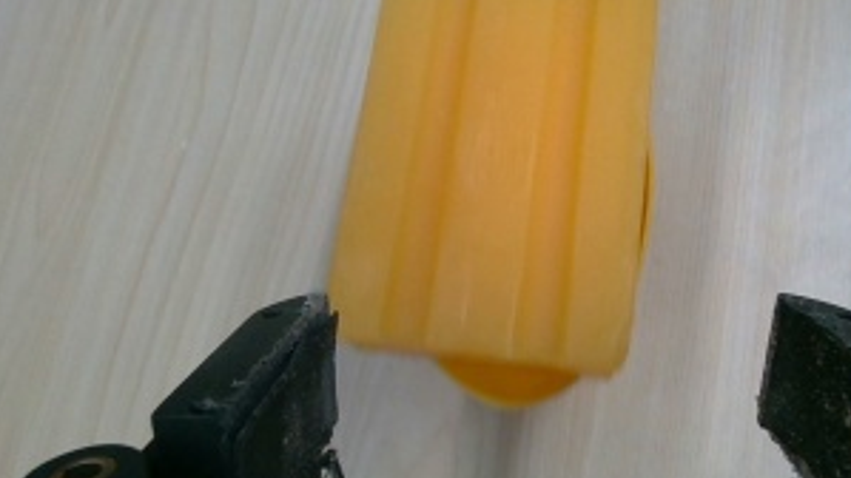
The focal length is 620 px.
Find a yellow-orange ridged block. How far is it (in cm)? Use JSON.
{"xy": [493, 217], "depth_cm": 14.4}
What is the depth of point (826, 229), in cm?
22.0
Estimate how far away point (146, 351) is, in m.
0.240
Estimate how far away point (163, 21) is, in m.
0.276
